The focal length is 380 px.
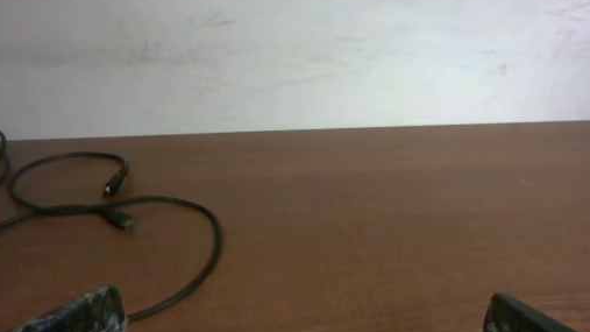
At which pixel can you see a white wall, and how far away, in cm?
[322, 35], 56.6 cm

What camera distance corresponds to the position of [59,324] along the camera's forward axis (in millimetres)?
73

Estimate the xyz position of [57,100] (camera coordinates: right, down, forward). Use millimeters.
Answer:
(-354, -97, 580)

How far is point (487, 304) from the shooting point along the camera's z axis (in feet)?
1.001

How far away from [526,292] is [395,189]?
0.617 feet

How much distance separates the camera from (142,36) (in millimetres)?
549

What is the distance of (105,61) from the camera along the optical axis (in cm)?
56.0

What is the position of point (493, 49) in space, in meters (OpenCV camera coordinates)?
(0.320, -0.187, 0.593)

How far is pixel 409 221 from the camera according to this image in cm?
40.8

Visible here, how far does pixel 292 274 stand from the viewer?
342 mm

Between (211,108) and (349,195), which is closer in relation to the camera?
(349,195)

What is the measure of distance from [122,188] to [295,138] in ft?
0.846

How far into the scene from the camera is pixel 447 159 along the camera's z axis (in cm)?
53.8

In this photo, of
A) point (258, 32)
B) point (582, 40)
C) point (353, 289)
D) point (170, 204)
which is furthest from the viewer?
point (582, 40)

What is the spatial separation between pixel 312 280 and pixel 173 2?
423 millimetres

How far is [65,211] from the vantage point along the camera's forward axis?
43.2cm

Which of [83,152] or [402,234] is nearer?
[402,234]

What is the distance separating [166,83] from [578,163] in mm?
615
